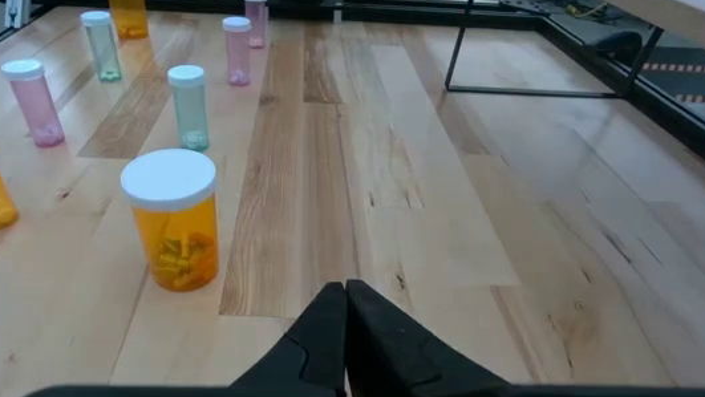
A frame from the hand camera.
Suppose each object is pasted where the other one was. Is the white cap at (170, 175) now to the left or right of the small pink bottle at (23, 71)?
left
Is it wrong to say the small pink bottle at (23, 71) isn't to the right of the white cap at (170, 175)?
no
Of the white cap at (170, 175) and the small greenish bottle at (96, 20), is the white cap at (170, 175) the one that isn't nearer the camera?
no
Hit the small greenish bottle at (96, 20) sideways toward the farthest side edge of the frame. Which way is that, right or left?
right
